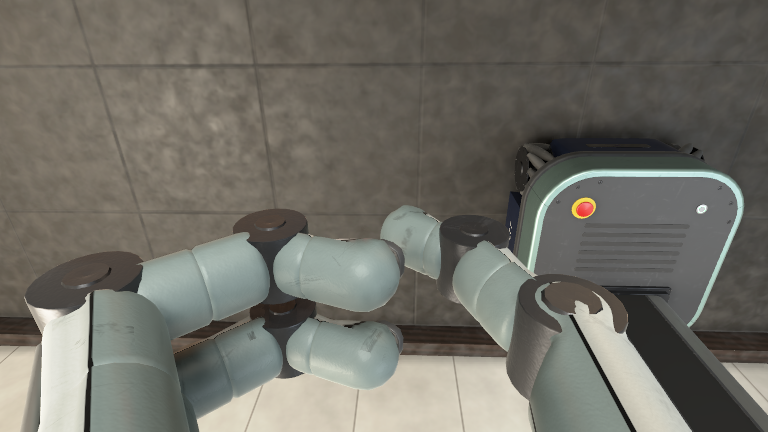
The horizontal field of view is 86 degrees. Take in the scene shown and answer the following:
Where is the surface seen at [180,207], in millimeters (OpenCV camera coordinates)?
(-581, -24, 1167)

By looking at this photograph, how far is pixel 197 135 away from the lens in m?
1.069

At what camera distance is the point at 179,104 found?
3.394 ft

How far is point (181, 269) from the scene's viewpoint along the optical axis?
76mm

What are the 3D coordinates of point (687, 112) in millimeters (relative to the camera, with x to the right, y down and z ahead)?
(737, -251, 993)

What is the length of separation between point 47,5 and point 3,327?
104.8cm

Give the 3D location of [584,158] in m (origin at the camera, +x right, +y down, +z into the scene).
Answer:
(0.425, -0.122, 0.867)

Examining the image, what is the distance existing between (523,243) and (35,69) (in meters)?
1.259

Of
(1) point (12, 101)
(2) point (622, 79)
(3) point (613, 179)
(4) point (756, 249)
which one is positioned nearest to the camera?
(3) point (613, 179)

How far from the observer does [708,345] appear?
1237mm

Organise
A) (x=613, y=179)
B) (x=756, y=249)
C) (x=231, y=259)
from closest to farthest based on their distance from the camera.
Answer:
(x=231, y=259), (x=613, y=179), (x=756, y=249)

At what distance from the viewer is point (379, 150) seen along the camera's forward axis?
1068 millimetres

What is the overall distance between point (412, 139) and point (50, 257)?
3.842 ft

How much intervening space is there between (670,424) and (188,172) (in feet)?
3.988

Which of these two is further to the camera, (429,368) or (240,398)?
(429,368)

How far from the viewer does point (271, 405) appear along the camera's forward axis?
1.122 meters

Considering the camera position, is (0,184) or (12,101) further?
(0,184)

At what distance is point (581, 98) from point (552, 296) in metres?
1.055

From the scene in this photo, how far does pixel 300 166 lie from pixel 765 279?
1.381 meters

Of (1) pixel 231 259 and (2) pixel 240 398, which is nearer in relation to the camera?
(1) pixel 231 259

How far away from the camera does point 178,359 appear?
3.35 inches

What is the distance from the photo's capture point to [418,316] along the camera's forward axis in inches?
51.62

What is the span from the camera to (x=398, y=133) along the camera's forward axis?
3.430 feet
